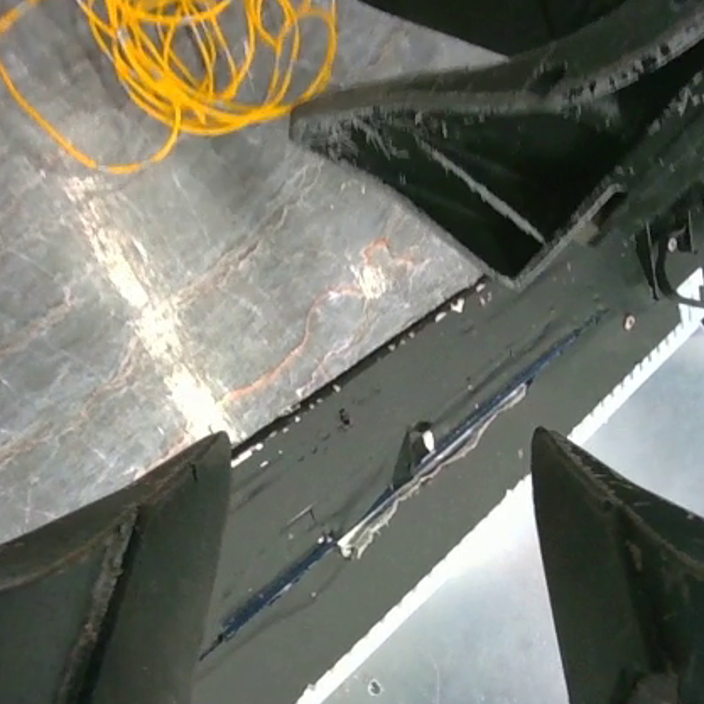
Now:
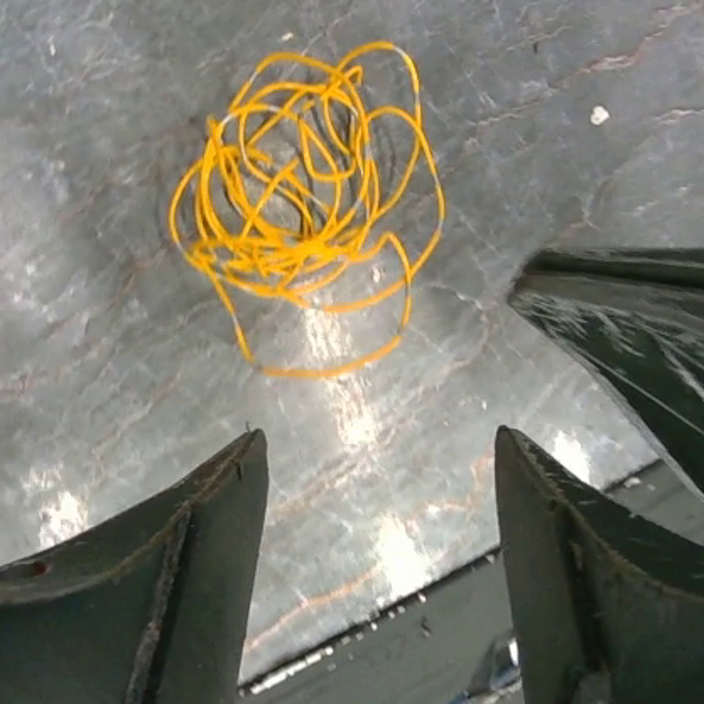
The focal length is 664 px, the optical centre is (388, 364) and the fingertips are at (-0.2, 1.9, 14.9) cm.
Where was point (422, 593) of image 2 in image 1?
[336, 383]
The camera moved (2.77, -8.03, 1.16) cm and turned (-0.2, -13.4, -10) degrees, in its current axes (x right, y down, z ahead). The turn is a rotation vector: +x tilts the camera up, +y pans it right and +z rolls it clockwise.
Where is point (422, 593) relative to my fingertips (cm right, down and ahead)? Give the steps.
In image 1: (336, 383)
Lens distortion: small
Corrected for the turn = (336, 383) rotated by (0.2, 13.4, 10) degrees = (489, 385)
Shift in y = 385 - 593 = -208 px
Pixels from centre = 385 - 364 = 21 px
Depth = (focal length * move down - pixels from centre * move ahead) / shift = (664 * (-8.03) - 21 * 1.16) / (-208) = (-5331.92 - 24.36) / (-208) = -5356.28 / (-208) = 25.8 cm
Right of the camera = (x - centre x) * depth / focal length = (422 - 388) * 25.8 / 664 = 1.3 cm
Down from the camera = (y - centre y) * depth / focal length = (593 - 364) * 25.8 / 664 = 8.9 cm
From the fingertips = (right, down, depth) - fingertips = (1.3, 8.9, 25.8) - (-0.2, 1.9, 14.9) = (1.5, 7.0, 10.9) cm
Between the fingers? no
